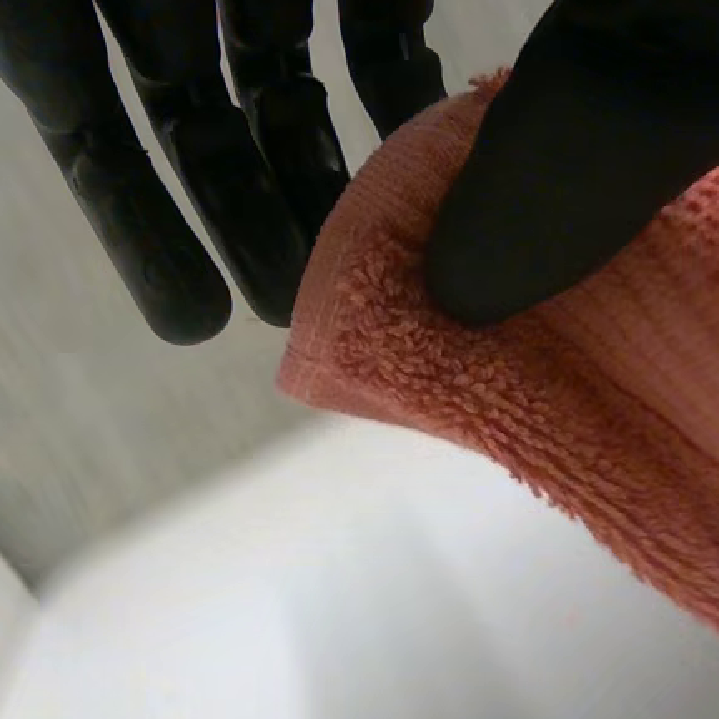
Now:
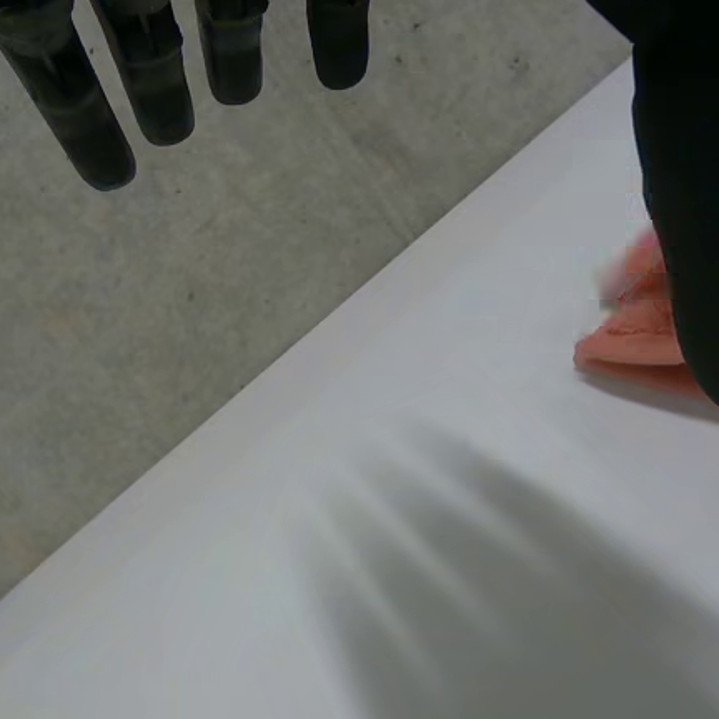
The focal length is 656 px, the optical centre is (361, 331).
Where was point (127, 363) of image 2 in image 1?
[234, 374]
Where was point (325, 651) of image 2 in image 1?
out of view
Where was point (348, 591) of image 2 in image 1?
out of view
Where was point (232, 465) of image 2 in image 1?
[324, 513]
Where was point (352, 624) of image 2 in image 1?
out of view
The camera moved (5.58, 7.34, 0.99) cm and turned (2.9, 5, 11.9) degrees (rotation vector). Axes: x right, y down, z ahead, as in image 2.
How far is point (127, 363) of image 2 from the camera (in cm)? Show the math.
Match in image 1: (234, 374)
Lens distortion: small
Corrected for the turn = (234, 374) rotated by (-2.9, -5, -11.9) degrees = (188, 441)
Shift in y = 441 − 363 = 78 px
Pixels from centre = 441 − 331 = 110 px
Depth = (focal length × move down − pixels from centre × move ahead) ÷ shift = (656 × 7.34 − 110 × 0.99) ÷ 78 = (4815.04 − 108.9) ÷ 78 = 4706.14 ÷ 78 = 60.3 cm
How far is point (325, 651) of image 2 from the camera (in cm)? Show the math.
Match in image 1: out of view, so can't triangulate
Depth by eye ≈ 25.1 cm
